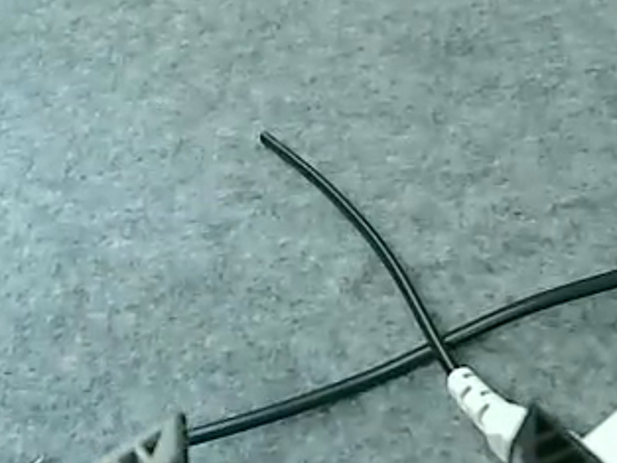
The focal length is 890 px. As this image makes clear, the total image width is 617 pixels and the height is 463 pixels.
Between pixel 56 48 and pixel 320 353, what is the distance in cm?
22.3

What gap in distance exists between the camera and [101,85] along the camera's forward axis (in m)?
0.371

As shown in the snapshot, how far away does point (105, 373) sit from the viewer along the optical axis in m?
0.269

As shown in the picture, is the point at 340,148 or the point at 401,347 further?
the point at 340,148

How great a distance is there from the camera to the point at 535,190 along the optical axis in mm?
266

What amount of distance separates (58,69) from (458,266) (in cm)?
21.7

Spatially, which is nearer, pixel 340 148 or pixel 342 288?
pixel 342 288

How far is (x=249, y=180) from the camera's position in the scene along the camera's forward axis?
12.07 inches

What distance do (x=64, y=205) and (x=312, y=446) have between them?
0.148 m

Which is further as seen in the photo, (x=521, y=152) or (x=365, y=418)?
(x=521, y=152)

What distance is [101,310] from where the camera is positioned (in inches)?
11.32

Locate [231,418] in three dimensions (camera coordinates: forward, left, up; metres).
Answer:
(0.242, 0.021, -0.052)

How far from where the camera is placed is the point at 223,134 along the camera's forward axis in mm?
326

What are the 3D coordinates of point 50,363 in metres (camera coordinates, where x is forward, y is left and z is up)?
(0.279, 0.082, -0.042)

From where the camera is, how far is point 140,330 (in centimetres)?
27.6

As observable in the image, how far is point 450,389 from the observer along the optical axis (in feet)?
0.729

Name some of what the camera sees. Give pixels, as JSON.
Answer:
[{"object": "black cable", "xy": [365, 227]}]

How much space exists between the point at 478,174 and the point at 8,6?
27.3 centimetres
